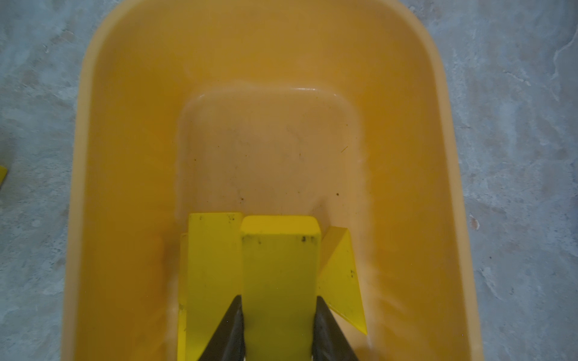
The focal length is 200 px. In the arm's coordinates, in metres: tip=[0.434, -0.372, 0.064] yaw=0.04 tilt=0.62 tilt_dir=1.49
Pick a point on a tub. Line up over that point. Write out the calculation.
Tub: pixel (103, 156)
Spot straight below the gripper: (281, 302)
Gap right in the image ~ -0.078 m
Gap up in the image ~ 0.062 m
Image right, in the arm's axes = (cos(yaw), sin(yaw)) = (cos(0.04), sin(0.04)) = (0.999, 0.040)
Image up, in the arm's axes = (-sin(yaw), cos(yaw)) = (-0.040, 0.999)
Move = gap right * image right + gap up * image up = -0.078 * (0.999, 0.040) + 0.062 * (-0.040, 0.999) = (-0.080, 0.059) m
Goal = tip + move = (0.434, -0.372) + (-0.080, 0.059) = (0.354, -0.313) m
Distance to move = sqrt((-0.080)**2 + 0.059**2) = 0.099 m
Lined up before the move (within 0.02 m)? 0.099 >= 0.02, so no
